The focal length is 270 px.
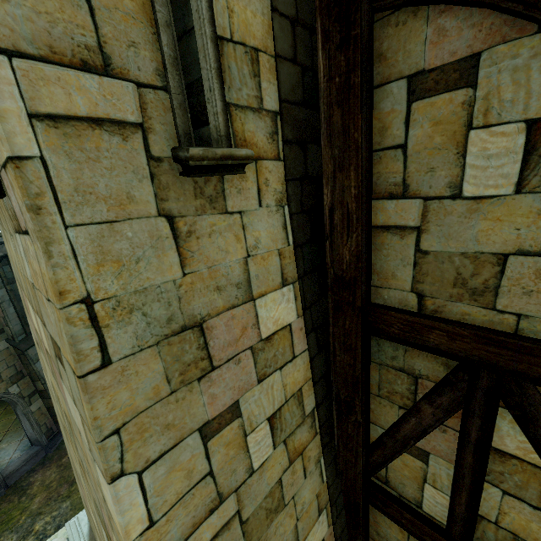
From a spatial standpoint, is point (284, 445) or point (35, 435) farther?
point (35, 435)

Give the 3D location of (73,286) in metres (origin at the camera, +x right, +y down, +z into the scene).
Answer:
(-0.97, 0.08, 1.33)

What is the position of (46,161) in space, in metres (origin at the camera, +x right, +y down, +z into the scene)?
(-1.00, -0.49, 1.20)

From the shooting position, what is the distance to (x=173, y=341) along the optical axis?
5.66ft

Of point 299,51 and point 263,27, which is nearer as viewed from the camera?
point 263,27

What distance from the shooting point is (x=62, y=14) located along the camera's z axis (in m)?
1.18

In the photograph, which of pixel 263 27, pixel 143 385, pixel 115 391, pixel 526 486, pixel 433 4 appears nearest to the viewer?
pixel 115 391

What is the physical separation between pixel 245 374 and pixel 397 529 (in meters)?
3.13

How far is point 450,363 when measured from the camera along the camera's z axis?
2.29 meters

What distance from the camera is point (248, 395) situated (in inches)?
87.7

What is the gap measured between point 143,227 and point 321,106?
171cm

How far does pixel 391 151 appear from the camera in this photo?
2.12m

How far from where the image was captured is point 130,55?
138cm

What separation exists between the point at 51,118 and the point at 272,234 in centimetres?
153

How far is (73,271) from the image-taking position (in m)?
1.32

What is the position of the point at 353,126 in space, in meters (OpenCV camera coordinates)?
(0.64, -1.11, 2.08)

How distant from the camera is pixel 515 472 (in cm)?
220

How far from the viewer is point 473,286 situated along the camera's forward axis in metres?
2.02

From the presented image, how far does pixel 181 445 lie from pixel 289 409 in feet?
3.78

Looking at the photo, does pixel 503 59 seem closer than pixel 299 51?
Yes

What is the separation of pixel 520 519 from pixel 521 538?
0.21m

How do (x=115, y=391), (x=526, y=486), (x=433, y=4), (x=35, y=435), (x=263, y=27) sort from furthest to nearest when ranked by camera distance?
(x=35, y=435) → (x=526, y=486) → (x=263, y=27) → (x=433, y=4) → (x=115, y=391)

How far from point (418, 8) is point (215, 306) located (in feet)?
7.89
